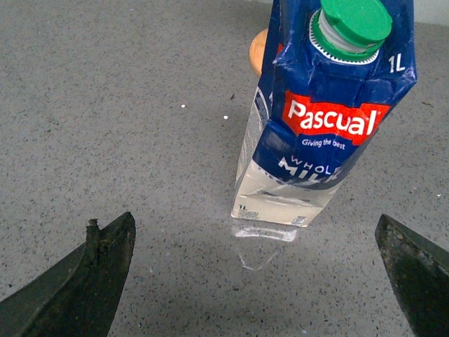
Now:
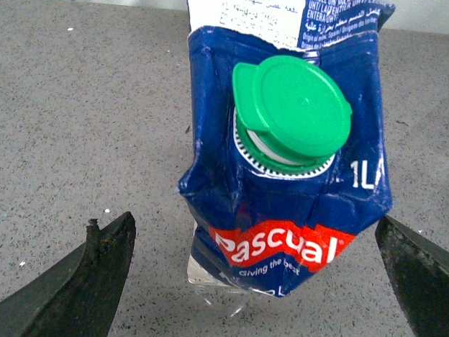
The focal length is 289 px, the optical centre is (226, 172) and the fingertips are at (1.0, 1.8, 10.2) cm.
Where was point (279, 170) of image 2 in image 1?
[341, 56]
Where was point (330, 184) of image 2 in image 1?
[373, 73]
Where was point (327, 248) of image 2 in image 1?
[368, 120]
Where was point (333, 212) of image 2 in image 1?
[375, 91]
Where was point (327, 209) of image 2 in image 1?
[370, 90]
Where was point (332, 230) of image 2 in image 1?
[372, 105]
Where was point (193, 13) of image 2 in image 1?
out of view
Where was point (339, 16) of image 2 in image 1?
out of view
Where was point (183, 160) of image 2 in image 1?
[228, 121]
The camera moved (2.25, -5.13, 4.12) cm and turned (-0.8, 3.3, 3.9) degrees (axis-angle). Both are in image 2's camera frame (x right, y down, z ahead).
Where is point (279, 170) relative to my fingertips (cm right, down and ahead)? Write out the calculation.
Match in image 1: (341, 56)
Lens distortion: small
Without the rotation = (341, 56) rotated by (0.8, -3.3, -3.9) degrees = (315, 47)
Shift in y = 47 - 170 = -123 px
Pixels from centre = 47 - 172 = -125 px
Depth = (focal length · move down - pixels from centre · move ahead) / shift = (289 · (-5.13) - (-125) · 4.12) / (-123) = (-1482.57 - (-515)) / (-123) = -967.57 / (-123) = 7.9 cm
Right of the camera = (x - centre x) · depth / focal length = (279 - 226) · 7.9 / 289 = 1.4 cm
Down from the camera = (y - centre y) · depth / focal length = (170 - 172) · 7.9 / 289 = -0.1 cm
Offset = (right, down, depth) - fingertips = (1.4, -0.1, 7.9) - (1.0, 1.8, 10.2) = (0.4, -1.9, -2.3) cm
Would the fingertips close on that exact spot? no
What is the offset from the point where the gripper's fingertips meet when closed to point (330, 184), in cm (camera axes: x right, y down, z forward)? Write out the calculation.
Match in image 1: (373, 73)
Lens distortion: small
Without the rotation = (373, 73) rotated by (0.8, -3.3, -3.9) degrees = (346, 62)
Shift in y = 62 - 184 = -122 px
Pixels from centre = 62 - 172 = -110 px
Depth = (focal length · move down - pixels from centre · move ahead) / shift = (289 · (-5.13) - (-110) · 4.12) / (-122) = (-1482.57 - (-453.2)) / (-122) = -1029.37 / (-122) = 8.4 cm
Right of the camera = (x - centre x) · depth / focal length = (330 - 226) · 8.4 / 289 = 3.0 cm
Down from the camera = (y - centre y) · depth / focal length = (184 - 172) · 8.4 / 289 = 0.3 cm
Offset = (right, down, depth) - fingertips = (3.0, 0.3, 8.4) - (1.0, 1.8, 10.2) = (2.0, -1.5, -1.8) cm
Would the fingertips close on that exact spot? no
